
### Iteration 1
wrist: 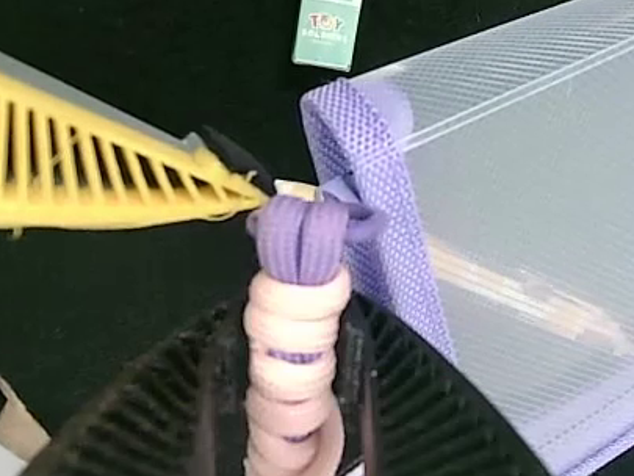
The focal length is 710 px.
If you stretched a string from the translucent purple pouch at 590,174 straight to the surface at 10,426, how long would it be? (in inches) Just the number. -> 8.4
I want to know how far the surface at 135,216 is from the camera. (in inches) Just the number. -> 4.5

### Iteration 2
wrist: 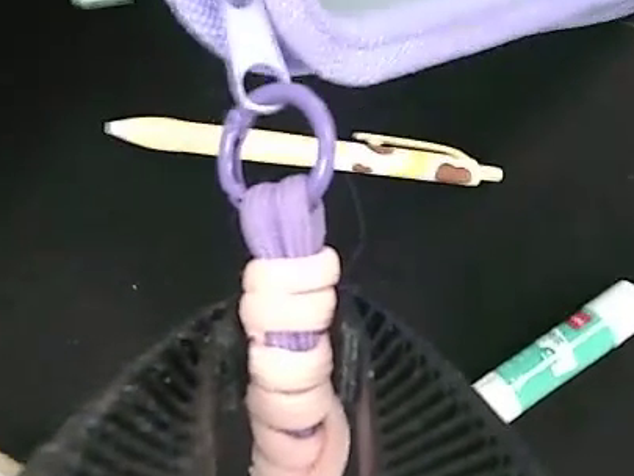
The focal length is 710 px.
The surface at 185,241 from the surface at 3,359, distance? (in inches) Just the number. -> 2.9
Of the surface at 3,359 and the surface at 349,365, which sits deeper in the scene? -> surface at 3,359
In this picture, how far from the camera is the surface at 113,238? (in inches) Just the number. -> 9.9
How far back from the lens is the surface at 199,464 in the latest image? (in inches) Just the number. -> 3.8
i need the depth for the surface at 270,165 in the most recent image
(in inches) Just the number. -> 10.3
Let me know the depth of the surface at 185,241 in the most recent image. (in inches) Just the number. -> 10.1
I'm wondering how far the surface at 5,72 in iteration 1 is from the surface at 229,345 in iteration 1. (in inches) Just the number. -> 2.1
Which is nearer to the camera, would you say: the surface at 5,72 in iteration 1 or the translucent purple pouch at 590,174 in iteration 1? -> surface at 5,72 in iteration 1
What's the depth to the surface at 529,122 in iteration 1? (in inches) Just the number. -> 9.0
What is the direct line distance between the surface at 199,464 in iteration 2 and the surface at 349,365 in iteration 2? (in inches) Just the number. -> 1.3
